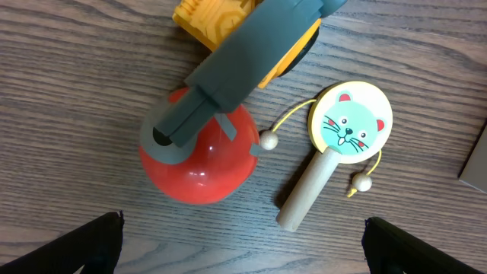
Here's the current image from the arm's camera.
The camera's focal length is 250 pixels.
Starting a slow downward pan at the top of the picture, which would a viewer see before the other: the red ball or the rattle?
the rattle
To bring the rattle into the middle of the view after focusing on the red ball, should I tell the operator to pan left or right?
right
A vertical partition drawn in the image halfway between the red ball and the rattle splits the picture in two. Which part holds the rattle: right or left?
right
